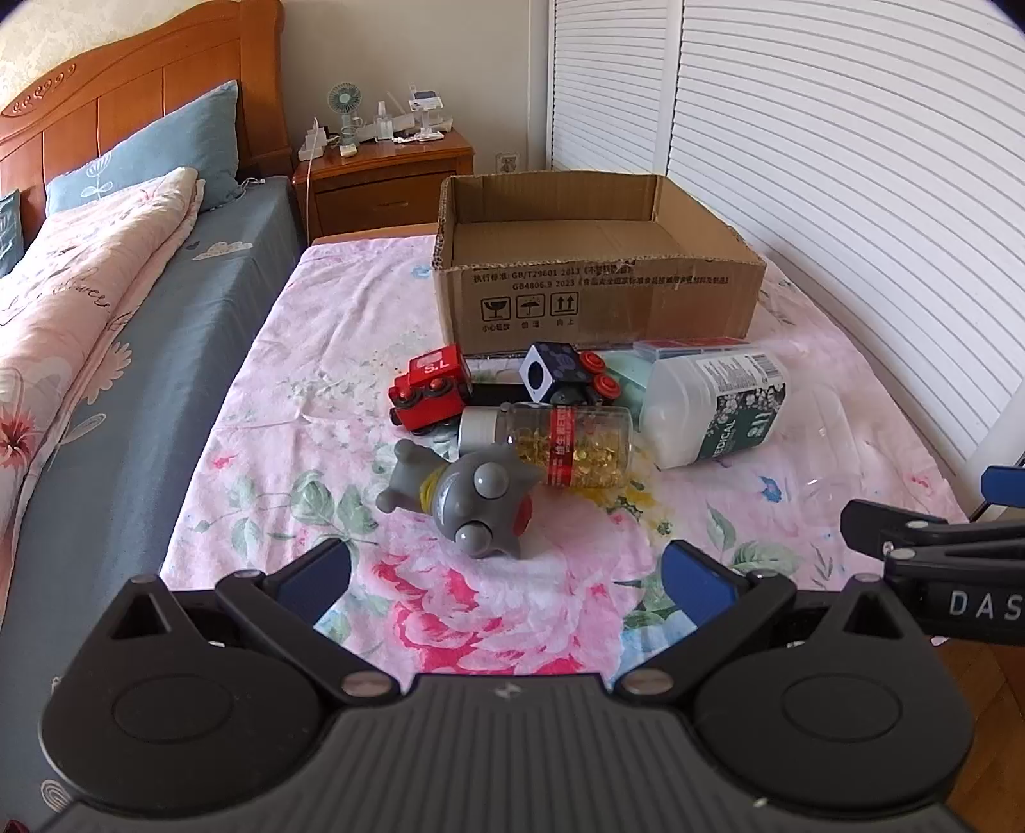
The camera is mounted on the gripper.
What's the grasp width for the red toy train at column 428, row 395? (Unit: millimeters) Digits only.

52

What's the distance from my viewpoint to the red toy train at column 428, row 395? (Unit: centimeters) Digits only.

28.7

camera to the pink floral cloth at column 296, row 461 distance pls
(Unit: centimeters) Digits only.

29.2

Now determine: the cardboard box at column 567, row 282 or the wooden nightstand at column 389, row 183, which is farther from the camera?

wooden nightstand

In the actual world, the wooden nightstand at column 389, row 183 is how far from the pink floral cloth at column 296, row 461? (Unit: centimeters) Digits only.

104.7

